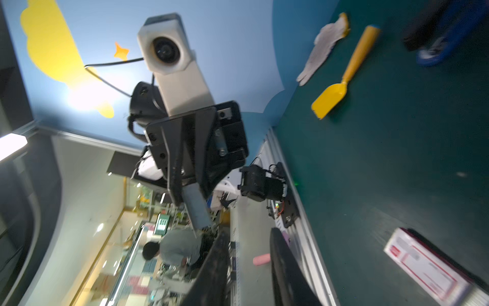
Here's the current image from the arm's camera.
(1) How close are the fingertips to the yellow plastic scoop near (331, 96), distance-wise?
Options: 16.3 in | 168.3 in | 77.3 in | 35.5 in
Solution: 16.3 in
(2) Please give the horizontal and the vertical move that line up the jaws with the slid-open white-and-red box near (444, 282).
Options: 8.4 in to the left and 4.8 in down | 8.4 in to the left and 4.8 in up | 8.4 in to the right and 4.8 in down | 8.4 in to the right and 4.8 in up
Solution: 8.4 in to the right and 4.8 in down
(3) Depth to the slid-open white-and-red box, please.
Options: 7.2 in | 11.3 in
Solution: 7.2 in
